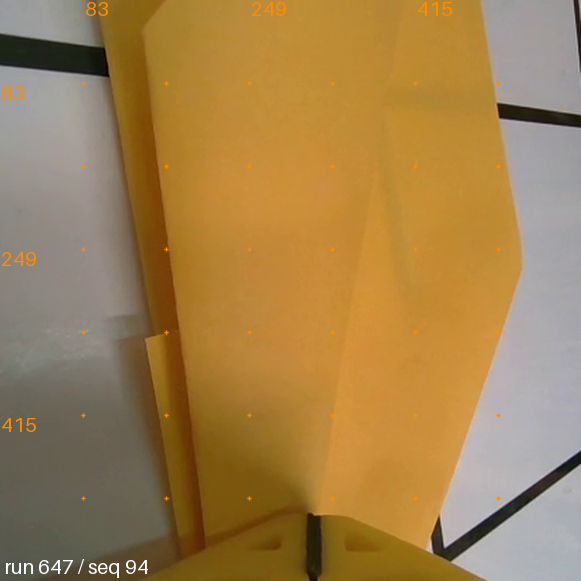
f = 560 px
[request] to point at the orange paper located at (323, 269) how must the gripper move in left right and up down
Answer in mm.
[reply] Go 1 millimeter right and 40 millimeters up.
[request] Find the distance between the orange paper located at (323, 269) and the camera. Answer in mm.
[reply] 97 millimeters from the camera.
